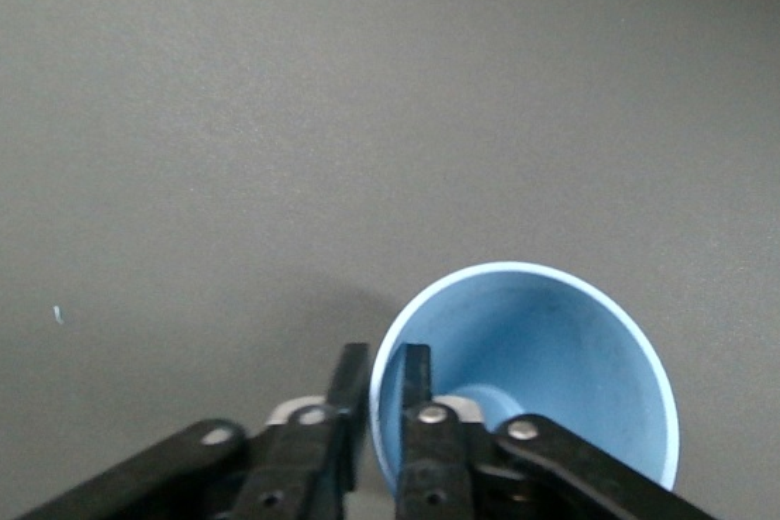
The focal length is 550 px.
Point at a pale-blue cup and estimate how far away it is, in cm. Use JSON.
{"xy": [523, 336], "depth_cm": 19.3}
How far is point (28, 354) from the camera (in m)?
0.243
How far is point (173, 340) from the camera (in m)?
0.245
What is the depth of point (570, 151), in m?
0.265
